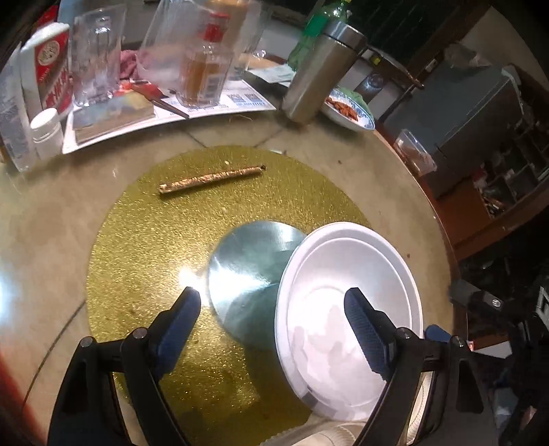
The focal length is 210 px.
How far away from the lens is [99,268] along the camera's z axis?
0.407 feet

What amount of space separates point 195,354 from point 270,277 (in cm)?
8.9

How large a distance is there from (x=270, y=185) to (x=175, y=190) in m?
0.100

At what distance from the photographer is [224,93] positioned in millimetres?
279

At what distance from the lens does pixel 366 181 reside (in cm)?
35.2

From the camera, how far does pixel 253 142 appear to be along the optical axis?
0.899 ft

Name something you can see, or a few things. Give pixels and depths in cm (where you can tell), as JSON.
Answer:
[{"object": "bench", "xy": [41, 220]}, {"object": "gold mat", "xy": [144, 240], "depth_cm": 15.0}, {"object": "beige bowl", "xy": [343, 436]}, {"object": "silver disc", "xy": [247, 268], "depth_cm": 17.2}, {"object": "white bowl", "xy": [320, 312], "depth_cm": 17.5}]

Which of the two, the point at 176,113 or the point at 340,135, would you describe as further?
the point at 340,135

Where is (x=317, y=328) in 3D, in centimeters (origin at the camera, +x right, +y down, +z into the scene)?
(4.0, 8.4, 16.8)

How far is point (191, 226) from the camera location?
0.562ft

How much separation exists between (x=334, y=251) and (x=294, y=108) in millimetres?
256

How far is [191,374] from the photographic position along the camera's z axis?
121mm

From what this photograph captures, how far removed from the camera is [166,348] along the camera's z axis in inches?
2.68

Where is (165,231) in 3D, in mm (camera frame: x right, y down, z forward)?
(-89, -1, 160)

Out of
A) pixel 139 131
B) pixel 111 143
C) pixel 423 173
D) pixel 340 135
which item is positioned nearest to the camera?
pixel 111 143

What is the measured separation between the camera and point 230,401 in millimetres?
121

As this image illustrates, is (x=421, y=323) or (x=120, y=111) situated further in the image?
(x=120, y=111)

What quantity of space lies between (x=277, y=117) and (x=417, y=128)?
4.302 ft
